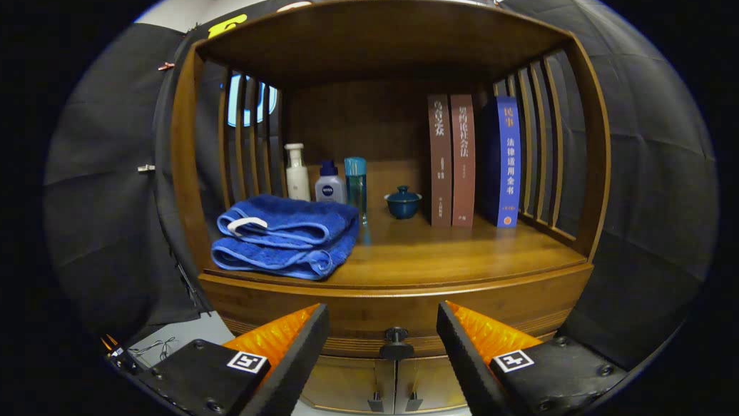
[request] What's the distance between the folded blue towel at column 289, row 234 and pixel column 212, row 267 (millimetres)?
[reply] 132 mm
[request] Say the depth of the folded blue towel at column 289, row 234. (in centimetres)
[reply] 26.8 cm
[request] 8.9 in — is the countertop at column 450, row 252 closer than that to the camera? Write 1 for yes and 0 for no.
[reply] 0
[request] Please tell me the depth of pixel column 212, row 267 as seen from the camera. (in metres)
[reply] 0.254 m
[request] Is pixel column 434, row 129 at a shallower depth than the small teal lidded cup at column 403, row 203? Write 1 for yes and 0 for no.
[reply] 1
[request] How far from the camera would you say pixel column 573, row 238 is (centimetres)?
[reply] 24.0 cm
